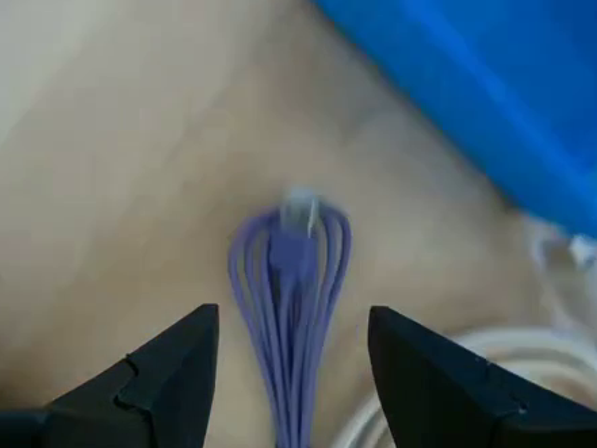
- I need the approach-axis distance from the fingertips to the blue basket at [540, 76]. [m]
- about 0.081 m
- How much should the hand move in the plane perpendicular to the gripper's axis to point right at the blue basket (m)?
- right by 0.099 m; up by 0.060 m
